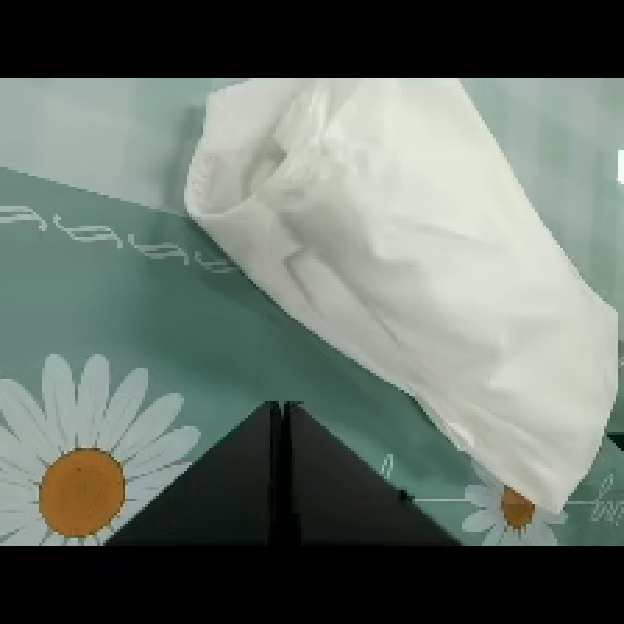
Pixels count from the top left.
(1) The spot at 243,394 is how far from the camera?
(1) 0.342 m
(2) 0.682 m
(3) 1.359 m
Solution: (1) 0.342 m
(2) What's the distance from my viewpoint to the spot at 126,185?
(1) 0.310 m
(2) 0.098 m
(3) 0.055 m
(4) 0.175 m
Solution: (1) 0.310 m
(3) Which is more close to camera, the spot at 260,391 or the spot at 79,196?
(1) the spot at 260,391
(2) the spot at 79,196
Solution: (2) the spot at 79,196
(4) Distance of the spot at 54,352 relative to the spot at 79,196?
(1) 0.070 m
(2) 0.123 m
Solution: (1) 0.070 m
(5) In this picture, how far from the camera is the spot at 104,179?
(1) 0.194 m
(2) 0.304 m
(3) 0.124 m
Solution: (2) 0.304 m
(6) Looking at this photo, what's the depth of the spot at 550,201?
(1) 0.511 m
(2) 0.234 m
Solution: (1) 0.511 m
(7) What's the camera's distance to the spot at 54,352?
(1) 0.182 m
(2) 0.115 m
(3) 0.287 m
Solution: (3) 0.287 m
